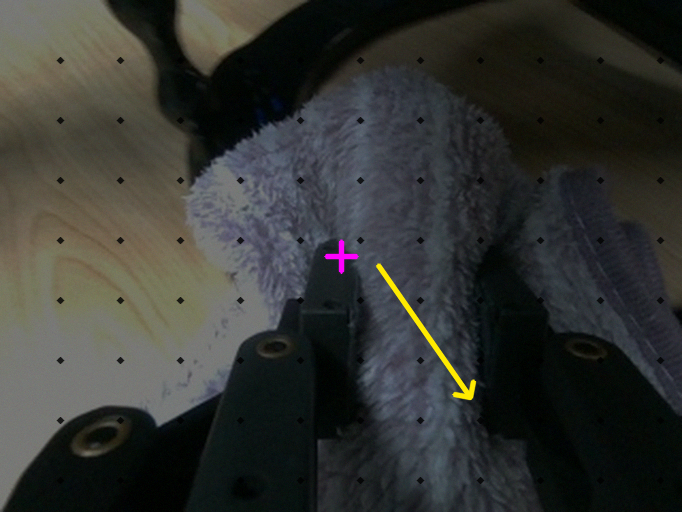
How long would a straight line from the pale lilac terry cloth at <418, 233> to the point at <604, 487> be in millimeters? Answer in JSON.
{"answer_mm": 53}

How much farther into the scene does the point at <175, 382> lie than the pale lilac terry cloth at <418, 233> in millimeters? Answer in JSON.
{"answer_mm": 22}

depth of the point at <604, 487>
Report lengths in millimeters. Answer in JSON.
{"answer_mm": 46}

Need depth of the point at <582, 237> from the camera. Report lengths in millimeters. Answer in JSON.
{"answer_mm": 104}

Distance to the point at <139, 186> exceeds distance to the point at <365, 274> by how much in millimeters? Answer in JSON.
{"answer_mm": 97}

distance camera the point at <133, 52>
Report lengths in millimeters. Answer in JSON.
{"answer_mm": 254}

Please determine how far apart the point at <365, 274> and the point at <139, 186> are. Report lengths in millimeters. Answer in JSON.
{"answer_mm": 133}

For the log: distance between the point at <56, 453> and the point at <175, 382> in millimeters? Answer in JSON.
{"answer_mm": 57}

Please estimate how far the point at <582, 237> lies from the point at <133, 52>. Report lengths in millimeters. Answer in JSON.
{"answer_mm": 249}

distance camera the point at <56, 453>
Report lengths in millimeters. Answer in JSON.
{"answer_mm": 55}

